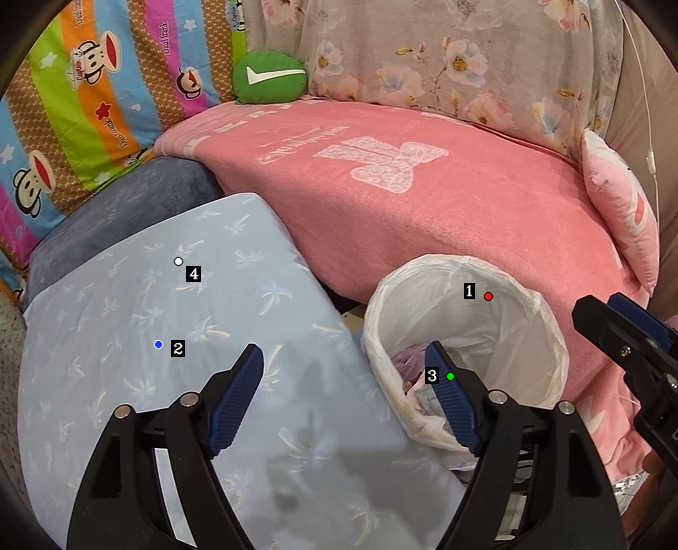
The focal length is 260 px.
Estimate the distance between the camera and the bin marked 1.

Around 341 mm.

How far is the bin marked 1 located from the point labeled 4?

Around 475 mm.

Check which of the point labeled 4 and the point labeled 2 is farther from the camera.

The point labeled 4.

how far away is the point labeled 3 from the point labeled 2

Around 318 mm.

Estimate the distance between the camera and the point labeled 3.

Around 89 mm.

